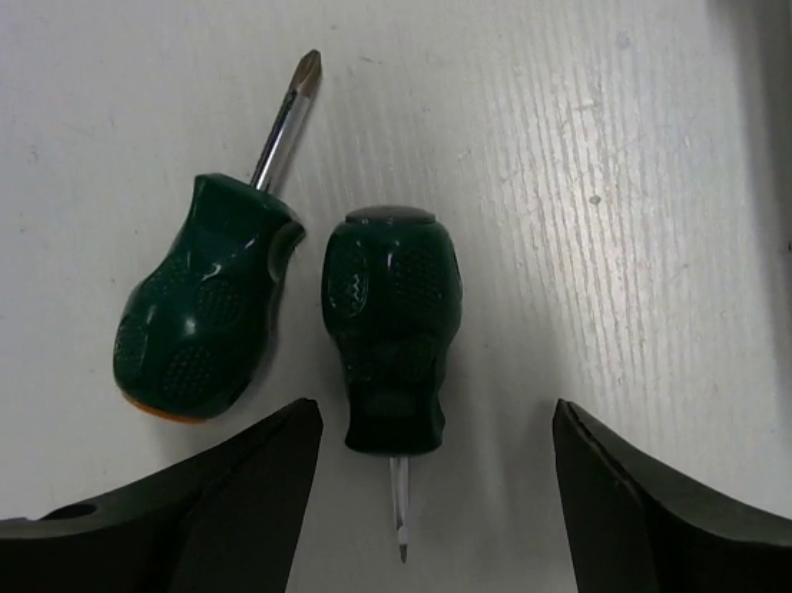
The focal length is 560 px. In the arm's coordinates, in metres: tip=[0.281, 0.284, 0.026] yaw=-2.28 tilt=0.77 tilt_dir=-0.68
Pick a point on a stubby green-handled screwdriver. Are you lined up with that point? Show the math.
Stubby green-handled screwdriver: pixel (195, 328)
Spot straight below the gripper: (434, 414)
Offset right in the picture ≈ -0.056 m
Offset up in the picture ≈ 0.023 m
Picture right, in the arm's axes = (cos(yaw), sin(yaw)) = (cos(-2.28), sin(-2.28)) = (-0.651, -0.759)
Picture up, in the arm's axes = (-sin(yaw), cos(yaw)) = (0.759, -0.651)
Move = offset right · picture right + offset up · picture up = -0.056 · (-0.651, -0.759) + 0.023 · (0.759, -0.651) = (0.054, 0.028) m
New position = tip + move = (0.281, 0.284) + (0.054, 0.028) = (0.335, 0.312) m
Distance to move = √(0.054² + 0.028²) = 0.061 m
Lined up (within 0.02 m)? 0.061 ≥ 0.02, so no
